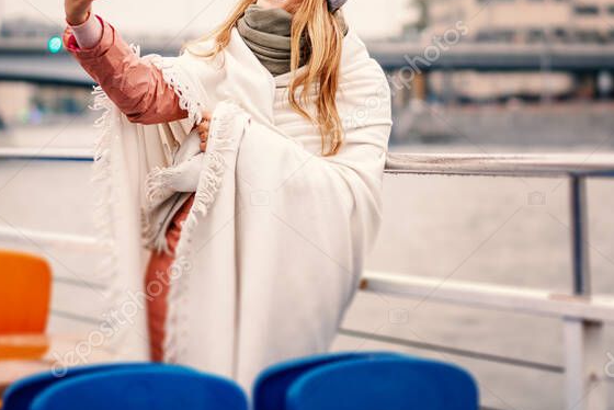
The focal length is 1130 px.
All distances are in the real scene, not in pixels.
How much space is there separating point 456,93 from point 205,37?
1108 inches

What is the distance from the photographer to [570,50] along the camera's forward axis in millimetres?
25616

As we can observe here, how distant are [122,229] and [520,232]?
32.9 meters

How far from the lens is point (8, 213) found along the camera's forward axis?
1301 inches

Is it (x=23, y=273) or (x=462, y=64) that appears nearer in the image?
(x=23, y=273)

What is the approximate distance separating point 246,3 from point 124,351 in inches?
32.8

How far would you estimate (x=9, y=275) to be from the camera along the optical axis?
11.1ft

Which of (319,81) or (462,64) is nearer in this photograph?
(319,81)

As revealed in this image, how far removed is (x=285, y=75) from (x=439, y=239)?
29608mm

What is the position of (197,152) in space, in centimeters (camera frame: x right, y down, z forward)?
(-24, -11, 244)

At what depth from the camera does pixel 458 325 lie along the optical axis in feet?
72.8

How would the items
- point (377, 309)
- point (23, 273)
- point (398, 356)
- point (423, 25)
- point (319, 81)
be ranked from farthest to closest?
point (377, 309) > point (423, 25) > point (23, 273) > point (319, 81) > point (398, 356)

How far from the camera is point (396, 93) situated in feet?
10.1

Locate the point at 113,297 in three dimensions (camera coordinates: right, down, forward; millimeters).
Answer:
(-432, 206, 2543)

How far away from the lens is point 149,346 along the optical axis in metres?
2.61

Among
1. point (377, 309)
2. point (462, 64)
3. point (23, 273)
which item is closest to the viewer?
point (23, 273)

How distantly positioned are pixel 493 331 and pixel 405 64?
19.7m

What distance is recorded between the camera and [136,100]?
2.24 m

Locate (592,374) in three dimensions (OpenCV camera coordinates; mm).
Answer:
(622, 368, 2458)

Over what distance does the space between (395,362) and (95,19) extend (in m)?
0.84

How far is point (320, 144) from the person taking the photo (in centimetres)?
249

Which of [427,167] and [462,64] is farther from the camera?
[462,64]

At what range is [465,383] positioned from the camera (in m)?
2.00
